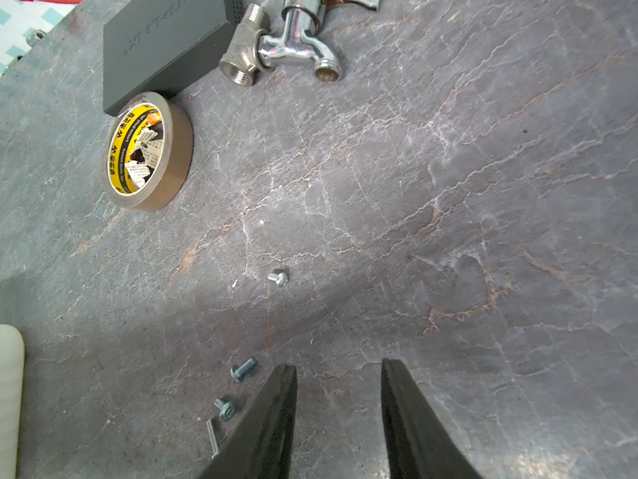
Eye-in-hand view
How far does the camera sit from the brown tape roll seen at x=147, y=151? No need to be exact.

242mm

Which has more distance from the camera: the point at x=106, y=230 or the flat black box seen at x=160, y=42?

the point at x=106, y=230

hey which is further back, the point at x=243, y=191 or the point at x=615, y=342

the point at x=243, y=191

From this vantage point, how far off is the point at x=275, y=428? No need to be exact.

75mm

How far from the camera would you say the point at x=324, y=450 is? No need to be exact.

162mm

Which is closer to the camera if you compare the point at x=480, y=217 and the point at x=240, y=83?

the point at x=480, y=217

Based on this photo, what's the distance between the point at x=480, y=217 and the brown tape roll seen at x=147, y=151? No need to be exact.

264mm

